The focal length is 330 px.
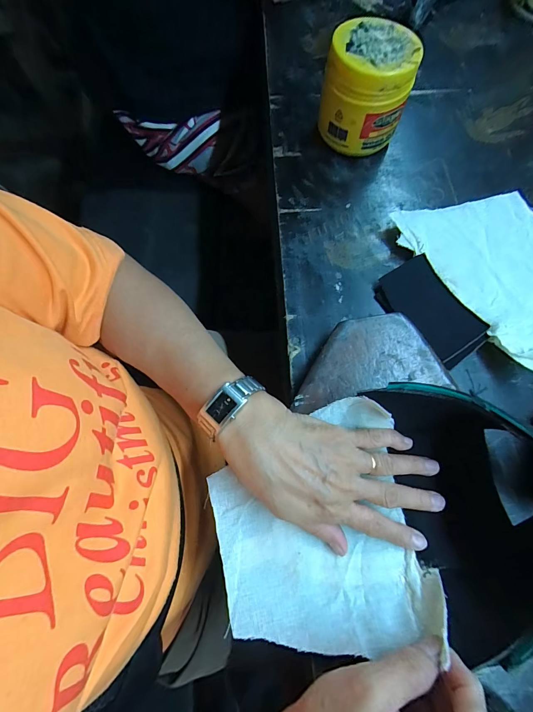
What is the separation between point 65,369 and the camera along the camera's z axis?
0.676 ft

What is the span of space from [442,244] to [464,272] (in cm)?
3.8

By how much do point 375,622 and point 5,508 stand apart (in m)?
0.259

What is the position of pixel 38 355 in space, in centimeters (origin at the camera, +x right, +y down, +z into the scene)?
(-13.7, 0.0, 19.6)

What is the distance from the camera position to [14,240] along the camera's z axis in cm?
20.6

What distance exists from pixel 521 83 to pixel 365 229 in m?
0.305

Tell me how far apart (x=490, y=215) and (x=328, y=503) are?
0.367 metres

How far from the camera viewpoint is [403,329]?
1.046 feet

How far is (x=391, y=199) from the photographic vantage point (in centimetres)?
38.2

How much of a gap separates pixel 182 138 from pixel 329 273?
1.491 ft

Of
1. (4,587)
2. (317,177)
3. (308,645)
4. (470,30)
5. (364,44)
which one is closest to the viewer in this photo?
(4,587)

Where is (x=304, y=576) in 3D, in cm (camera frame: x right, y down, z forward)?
(3.0, 17.4, 25.7)

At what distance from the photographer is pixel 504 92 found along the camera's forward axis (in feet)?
1.377

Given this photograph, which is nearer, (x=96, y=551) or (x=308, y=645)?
(x=96, y=551)

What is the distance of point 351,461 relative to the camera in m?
0.248

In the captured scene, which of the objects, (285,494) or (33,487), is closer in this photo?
(33,487)

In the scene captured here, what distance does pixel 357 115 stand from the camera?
33.9 centimetres

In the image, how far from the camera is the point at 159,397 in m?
0.332

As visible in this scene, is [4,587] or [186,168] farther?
[186,168]

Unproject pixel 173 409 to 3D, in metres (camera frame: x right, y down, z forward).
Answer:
(-0.095, 0.056, 0.336)

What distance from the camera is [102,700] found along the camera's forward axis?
0.871 feet

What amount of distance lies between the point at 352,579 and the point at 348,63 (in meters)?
0.460

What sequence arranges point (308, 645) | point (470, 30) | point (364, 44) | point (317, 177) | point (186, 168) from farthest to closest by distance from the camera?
1. point (186, 168)
2. point (470, 30)
3. point (317, 177)
4. point (364, 44)
5. point (308, 645)
